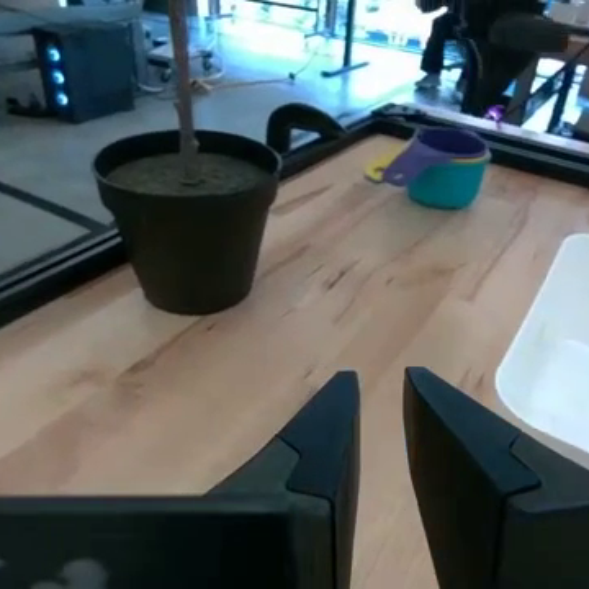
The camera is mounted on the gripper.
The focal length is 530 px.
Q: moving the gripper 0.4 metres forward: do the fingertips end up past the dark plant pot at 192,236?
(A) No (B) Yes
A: B
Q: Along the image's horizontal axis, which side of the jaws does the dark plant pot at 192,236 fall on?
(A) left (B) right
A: A
